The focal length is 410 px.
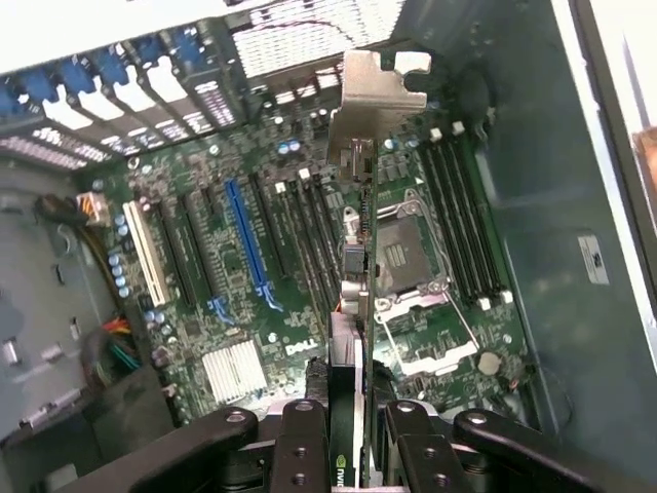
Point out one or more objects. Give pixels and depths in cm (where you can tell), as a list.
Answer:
- CPU socket (407, 252): 34.4 cm
- gpu (354, 297)

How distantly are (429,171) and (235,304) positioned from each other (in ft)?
0.652

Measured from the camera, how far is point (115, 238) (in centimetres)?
33.1

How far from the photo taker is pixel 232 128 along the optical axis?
33.6cm

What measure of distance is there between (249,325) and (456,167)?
0.721 ft

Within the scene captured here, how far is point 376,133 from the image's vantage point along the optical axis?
5.13 inches

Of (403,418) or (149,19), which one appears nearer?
(403,418)

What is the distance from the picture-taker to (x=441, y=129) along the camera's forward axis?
33.2cm

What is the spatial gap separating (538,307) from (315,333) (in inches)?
7.15

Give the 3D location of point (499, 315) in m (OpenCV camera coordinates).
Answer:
(0.150, 0.056, 0.351)

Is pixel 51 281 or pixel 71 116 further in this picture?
pixel 51 281

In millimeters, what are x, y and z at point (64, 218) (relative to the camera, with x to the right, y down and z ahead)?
(-180, -23, 274)

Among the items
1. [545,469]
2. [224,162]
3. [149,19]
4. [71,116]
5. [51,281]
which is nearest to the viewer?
[545,469]

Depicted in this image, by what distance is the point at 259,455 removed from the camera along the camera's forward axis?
0.094 m

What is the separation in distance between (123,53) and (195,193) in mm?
130

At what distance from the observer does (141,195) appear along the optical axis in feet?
1.092

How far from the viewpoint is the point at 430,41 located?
28.6 centimetres

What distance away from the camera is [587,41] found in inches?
7.90
